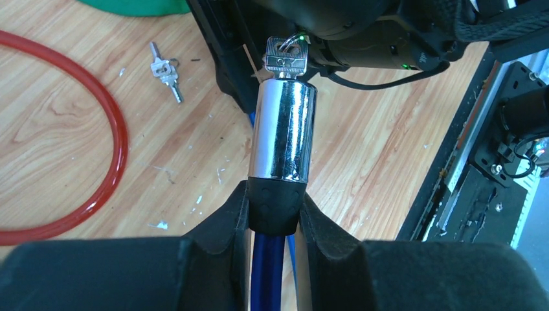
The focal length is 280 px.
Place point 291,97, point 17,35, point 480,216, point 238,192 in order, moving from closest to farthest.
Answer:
point 291,97, point 238,192, point 17,35, point 480,216

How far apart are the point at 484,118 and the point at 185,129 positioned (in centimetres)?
40.7

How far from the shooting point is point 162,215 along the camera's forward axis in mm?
269

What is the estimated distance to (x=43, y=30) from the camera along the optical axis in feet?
0.89

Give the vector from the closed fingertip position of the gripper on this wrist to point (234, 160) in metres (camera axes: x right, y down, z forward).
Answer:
(-0.047, -0.016, 0.147)

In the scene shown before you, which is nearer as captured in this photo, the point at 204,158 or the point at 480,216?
the point at 204,158

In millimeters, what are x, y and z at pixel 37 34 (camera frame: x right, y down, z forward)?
(-235, -121, 269)

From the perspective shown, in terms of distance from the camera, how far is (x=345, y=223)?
1.038 ft

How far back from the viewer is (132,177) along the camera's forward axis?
0.880ft

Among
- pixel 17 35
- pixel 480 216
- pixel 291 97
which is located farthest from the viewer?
pixel 480 216

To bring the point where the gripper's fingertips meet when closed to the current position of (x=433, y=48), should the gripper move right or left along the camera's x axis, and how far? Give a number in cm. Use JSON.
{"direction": "right", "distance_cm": 7.2}

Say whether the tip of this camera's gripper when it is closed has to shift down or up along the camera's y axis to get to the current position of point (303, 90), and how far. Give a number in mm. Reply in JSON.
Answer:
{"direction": "up", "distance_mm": 44}

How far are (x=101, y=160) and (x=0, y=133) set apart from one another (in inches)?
3.34

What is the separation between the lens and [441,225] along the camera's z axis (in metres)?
0.35

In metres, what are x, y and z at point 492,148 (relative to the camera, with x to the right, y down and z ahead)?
(0.298, -0.015, 0.385)

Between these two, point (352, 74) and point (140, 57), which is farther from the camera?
point (352, 74)

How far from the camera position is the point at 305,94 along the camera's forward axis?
10.7cm

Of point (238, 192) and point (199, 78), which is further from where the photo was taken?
point (199, 78)

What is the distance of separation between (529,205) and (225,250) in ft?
1.60

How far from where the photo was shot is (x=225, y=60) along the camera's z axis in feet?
0.66

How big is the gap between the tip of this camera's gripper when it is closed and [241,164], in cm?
15.4

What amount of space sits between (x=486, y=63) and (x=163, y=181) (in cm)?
48.7

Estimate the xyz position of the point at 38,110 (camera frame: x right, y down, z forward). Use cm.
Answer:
(-22.5, -4.5, 25.7)

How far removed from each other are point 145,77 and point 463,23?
0.28m

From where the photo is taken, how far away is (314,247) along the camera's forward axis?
0.07 meters

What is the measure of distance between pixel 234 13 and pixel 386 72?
25.4 centimetres

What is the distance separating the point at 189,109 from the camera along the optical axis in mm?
294
